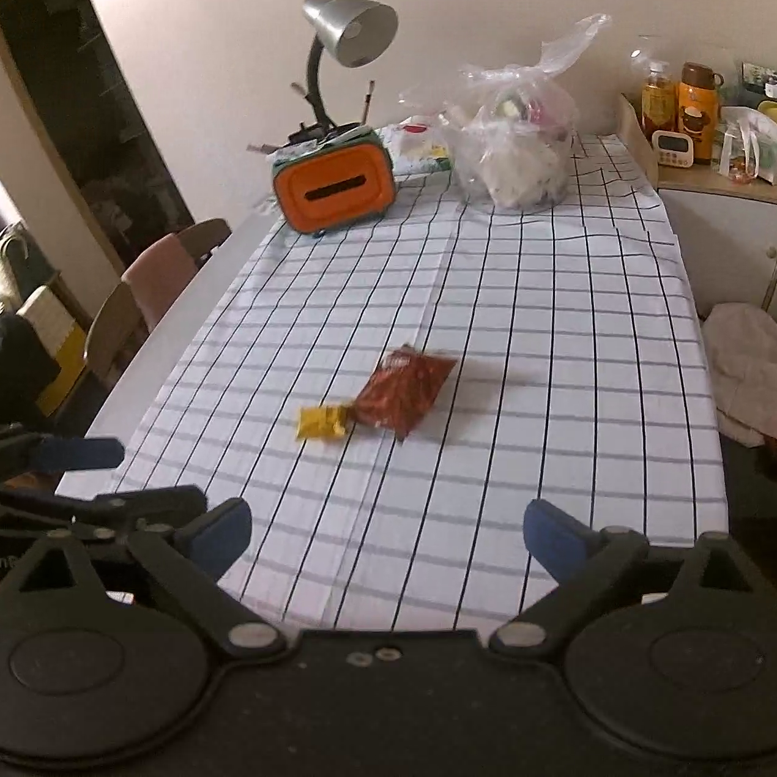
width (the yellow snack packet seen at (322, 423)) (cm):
3.8
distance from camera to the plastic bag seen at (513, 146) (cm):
56.3
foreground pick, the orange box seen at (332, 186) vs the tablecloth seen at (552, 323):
tablecloth
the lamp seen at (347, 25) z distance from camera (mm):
546
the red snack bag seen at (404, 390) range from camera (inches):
16.5
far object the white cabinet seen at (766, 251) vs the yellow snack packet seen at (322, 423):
white cabinet
